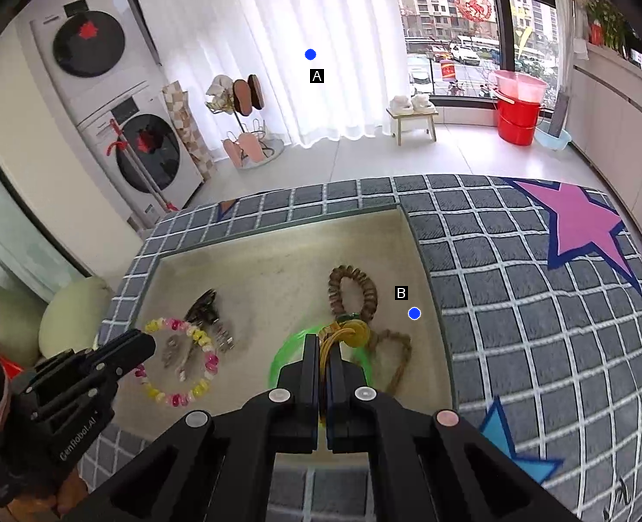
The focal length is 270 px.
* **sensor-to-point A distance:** 123cm
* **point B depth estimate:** 20cm
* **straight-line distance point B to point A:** 163cm
